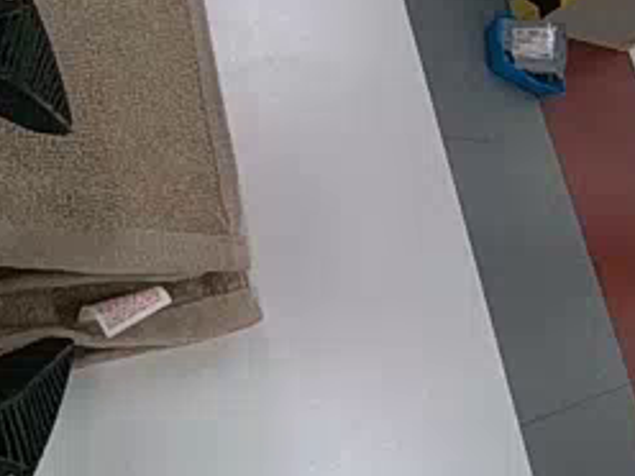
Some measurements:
(1) Given point [413, 80] and point [544, 380], return the one farther from the camera.
Solution: Point [544, 380]
(2) how far is it point [536, 139] to point [282, 474]
Solution: 194.2 cm
(3) how much farther is point [536, 380] compared to point [19, 55]
Solution: 145.8 cm
(4) From this vantage point, how far off is point [536, 139]?
Solution: 197.3 cm
(5) what depth is point [505, 392] at
Solution: 33.4 cm
(6) Find the distance between point [282, 474] and the camera.
Solution: 24.5 cm
(7) What's the 3D distance point [544, 380] to point [536, 380]?
Solution: 3.5 cm
